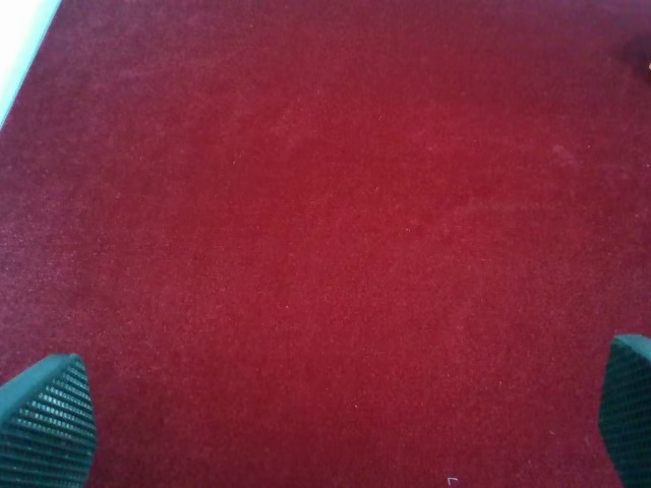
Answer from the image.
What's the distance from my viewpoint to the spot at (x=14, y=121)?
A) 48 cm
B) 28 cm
A
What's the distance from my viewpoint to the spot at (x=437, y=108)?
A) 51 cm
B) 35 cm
A
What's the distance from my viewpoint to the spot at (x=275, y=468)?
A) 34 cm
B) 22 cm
A
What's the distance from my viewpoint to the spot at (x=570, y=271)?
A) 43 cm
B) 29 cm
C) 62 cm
A
